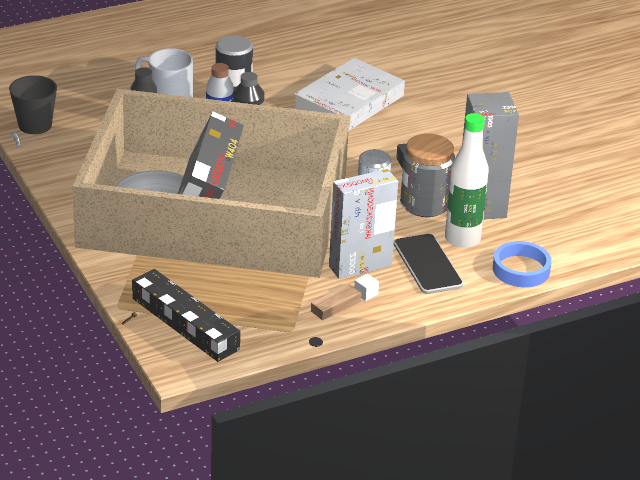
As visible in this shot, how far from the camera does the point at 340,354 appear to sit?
2.940 m

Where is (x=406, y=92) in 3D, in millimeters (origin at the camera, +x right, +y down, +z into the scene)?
(159, -271, 3541)

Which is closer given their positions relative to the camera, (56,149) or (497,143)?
(497,143)

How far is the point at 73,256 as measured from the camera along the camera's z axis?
309.5 cm

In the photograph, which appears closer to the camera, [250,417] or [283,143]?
[250,417]

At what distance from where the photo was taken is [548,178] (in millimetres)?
3331

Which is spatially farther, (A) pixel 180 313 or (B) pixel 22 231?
(B) pixel 22 231

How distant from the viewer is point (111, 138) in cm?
322.6

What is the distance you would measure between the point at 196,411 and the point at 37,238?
0.710 meters

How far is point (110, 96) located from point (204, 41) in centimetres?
26.2

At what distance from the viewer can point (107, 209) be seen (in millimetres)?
3060

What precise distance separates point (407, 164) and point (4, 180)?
1.726 meters

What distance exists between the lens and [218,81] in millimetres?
3357

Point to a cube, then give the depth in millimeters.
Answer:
(367,286), 3017 millimeters

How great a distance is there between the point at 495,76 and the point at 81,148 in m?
0.796

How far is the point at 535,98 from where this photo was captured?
354.3cm

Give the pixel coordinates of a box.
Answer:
[212, 158]

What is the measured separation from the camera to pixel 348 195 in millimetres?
2982

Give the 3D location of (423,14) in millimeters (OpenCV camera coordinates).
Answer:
(203, -442, 3779)
